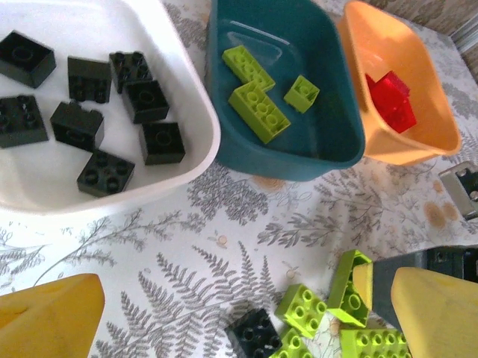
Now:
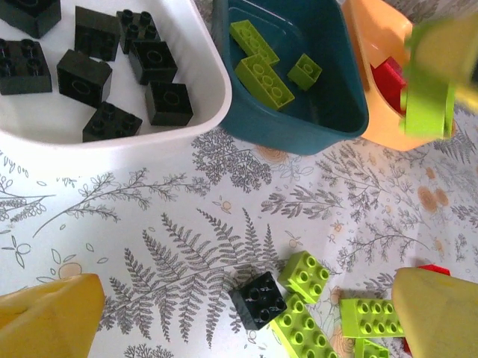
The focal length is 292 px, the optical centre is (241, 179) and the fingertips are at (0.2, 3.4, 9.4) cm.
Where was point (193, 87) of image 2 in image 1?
[184, 124]
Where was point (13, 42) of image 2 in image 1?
[8, 99]
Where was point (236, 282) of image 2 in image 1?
[232, 319]
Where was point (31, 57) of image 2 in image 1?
[26, 113]
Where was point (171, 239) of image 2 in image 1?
[166, 279]
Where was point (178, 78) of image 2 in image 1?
[171, 115]
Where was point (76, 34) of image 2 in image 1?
[69, 83]
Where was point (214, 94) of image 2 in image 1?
[204, 133]
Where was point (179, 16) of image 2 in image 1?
[168, 55]
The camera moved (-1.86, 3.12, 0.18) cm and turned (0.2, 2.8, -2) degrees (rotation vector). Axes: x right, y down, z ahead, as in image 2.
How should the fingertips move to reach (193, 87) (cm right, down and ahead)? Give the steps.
Same point in image 1: (184, 124)
Lens distortion: small
Without the rotation = (184, 124) rotated by (-0.2, -2.8, 2) degrees = (171, 122)
Disparity in y = 122 - 87 = 35 px
Pixels from centre = 122 - 179 = -57 px
Depth = (focal length × move down - pixels from centre × move ahead) / disparity = (292 × 3.12 - (-57) × 0.18) / 35 = (911.04 - (-10.26)) / 35 = 921.3 / 35 = 26.3 cm
Right of the camera = (x - centre x) × depth / focal length = (193 - 241) × 26.3 / 292 = -4.3 cm
Down from the camera = (y - centre y) × depth / focal length = (87 - 179) × 26.3 / 292 = -8.3 cm
Offset = (right, down, depth) - fingertips = (-4.3, -8.3, 26.3) - (0.2, 3.4, 9.4) = (-4.5, -11.7, 16.9) cm
Is that point where the fingertips would close? no
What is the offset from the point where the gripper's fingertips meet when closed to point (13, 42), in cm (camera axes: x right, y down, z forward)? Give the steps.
Same point in image 1: (8, 99)
Lens distortion: small
Without the rotation = (8, 99) rotated by (-0.2, -2.8, 2) degrees = (-13, 88)
Disparity in y = 88 - 42 = 46 px
Pixels from centre = 88 - 179 = -91 px
Depth = (focal length × move down - pixels from centre × move ahead) / disparity = (292 × 3.12 - (-91) × 0.18) / 46 = (911.04 - (-16.38)) / 46 = 927.42 / 46 = 20.2 cm
Right of the camera ≈ -16.0 cm
Down from the camera ≈ -9.6 cm
Offset = (right, down, depth) - fingertips = (-16.0, -9.6, 20.2) - (0.2, 3.4, 9.4) = (-16.2, -13.0, 10.8) cm
Is that point where the fingertips would close? no
